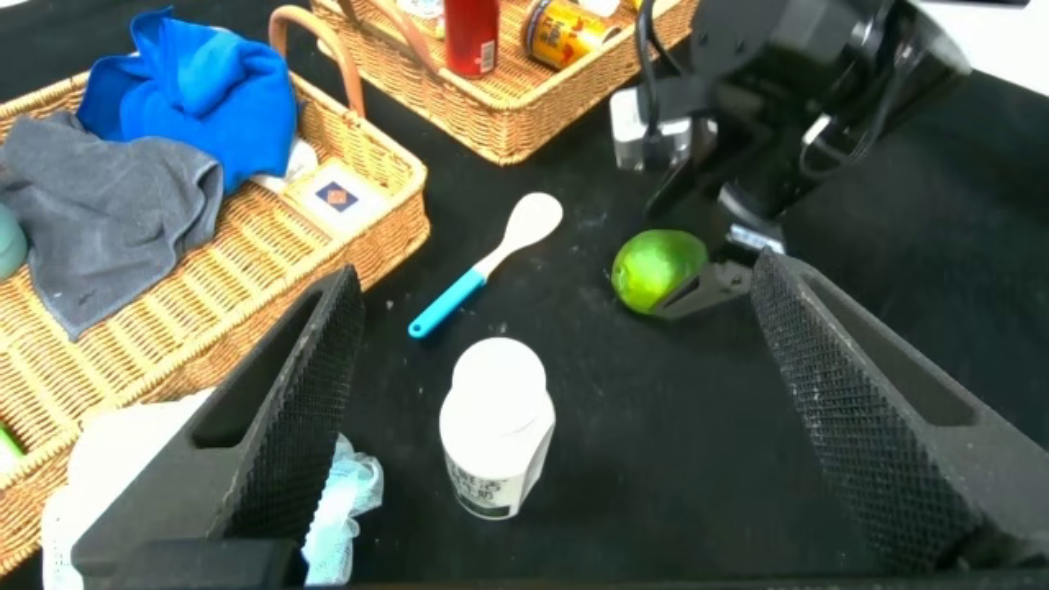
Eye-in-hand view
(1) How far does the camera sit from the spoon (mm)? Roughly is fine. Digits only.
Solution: 469
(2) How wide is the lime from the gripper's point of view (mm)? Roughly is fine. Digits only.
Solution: 47
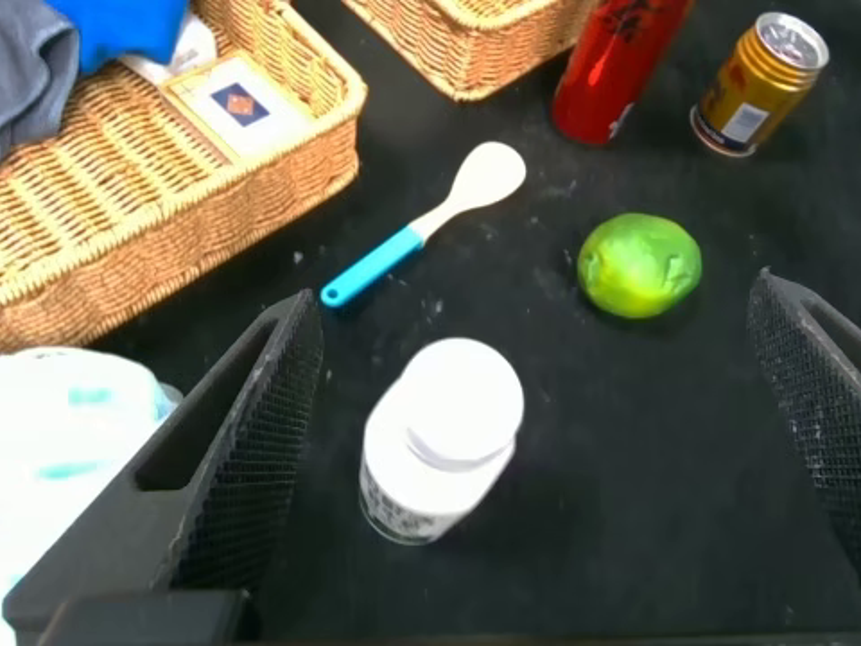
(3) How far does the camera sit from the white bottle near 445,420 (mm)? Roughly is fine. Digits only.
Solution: 179
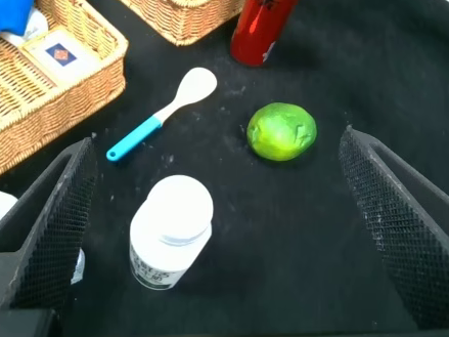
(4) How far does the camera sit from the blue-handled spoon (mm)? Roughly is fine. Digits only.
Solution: 427
